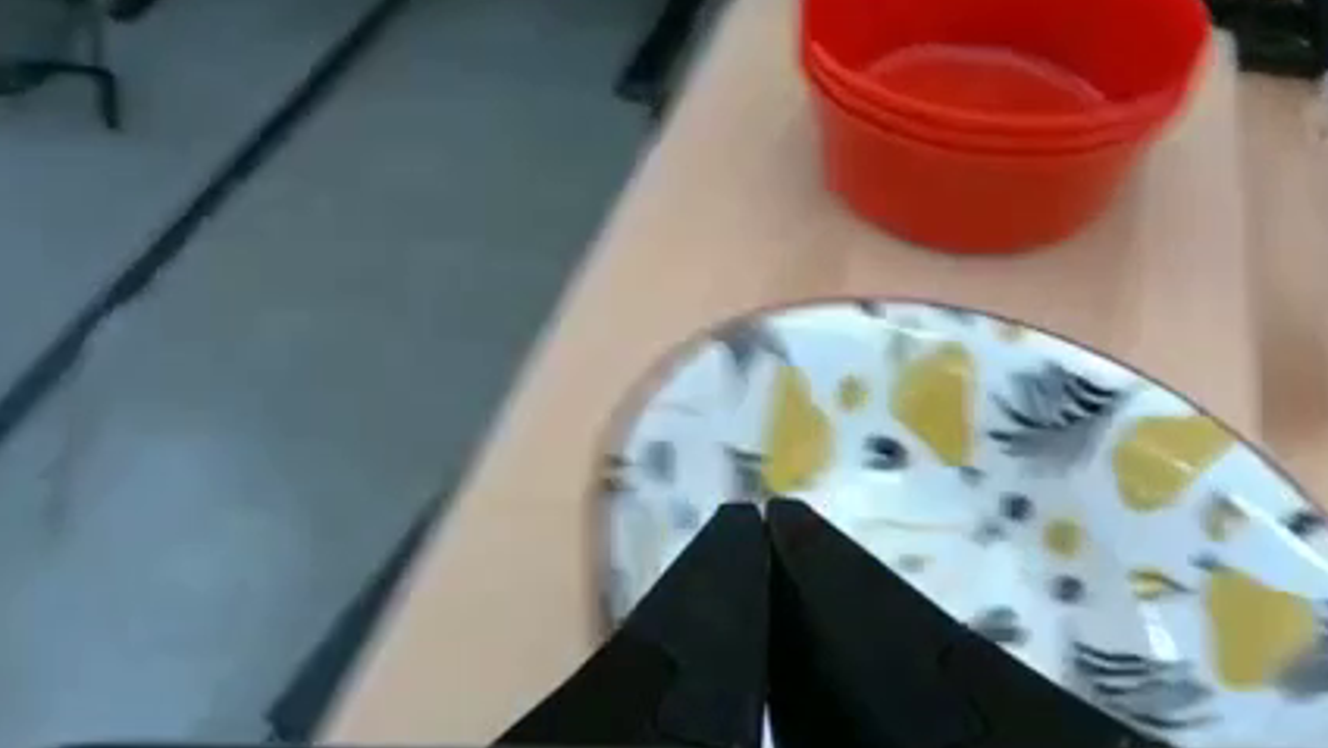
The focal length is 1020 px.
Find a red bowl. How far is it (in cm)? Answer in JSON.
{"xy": [997, 23], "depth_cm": 35.7}
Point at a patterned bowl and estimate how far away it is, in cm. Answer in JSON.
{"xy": [1041, 483], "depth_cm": 19.7}
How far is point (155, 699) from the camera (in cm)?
132.8
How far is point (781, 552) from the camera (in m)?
0.089
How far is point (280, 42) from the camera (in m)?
2.469
